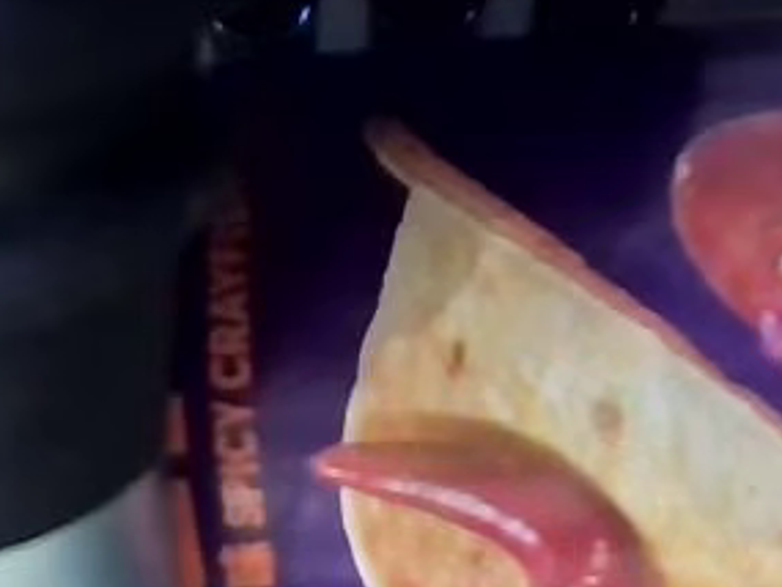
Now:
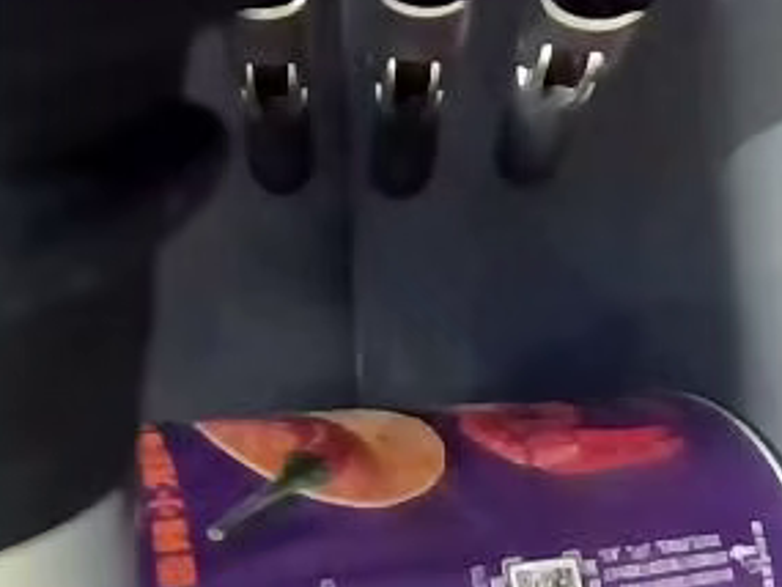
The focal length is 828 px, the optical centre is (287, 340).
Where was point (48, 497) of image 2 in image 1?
on the gripper
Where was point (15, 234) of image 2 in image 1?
on the gripper
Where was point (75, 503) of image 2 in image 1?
on the gripper
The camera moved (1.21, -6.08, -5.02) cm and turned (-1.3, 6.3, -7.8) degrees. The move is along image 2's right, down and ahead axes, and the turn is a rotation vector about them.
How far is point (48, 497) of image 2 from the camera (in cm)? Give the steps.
Same point in image 1: it moves with the camera, so can't triangulate
Estimated depth ≈ 6.6 cm
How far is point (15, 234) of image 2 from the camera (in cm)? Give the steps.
Same point in image 1: it moves with the camera, so can't triangulate
Estimated depth ≈ 5.2 cm
